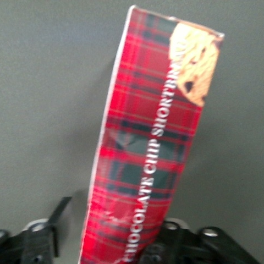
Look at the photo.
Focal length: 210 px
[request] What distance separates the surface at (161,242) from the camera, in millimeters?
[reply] 94
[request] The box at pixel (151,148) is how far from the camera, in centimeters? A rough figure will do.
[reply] 9
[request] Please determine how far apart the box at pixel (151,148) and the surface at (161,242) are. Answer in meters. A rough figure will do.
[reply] 0.04
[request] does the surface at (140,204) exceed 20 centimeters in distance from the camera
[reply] no
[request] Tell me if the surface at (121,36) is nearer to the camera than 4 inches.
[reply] no
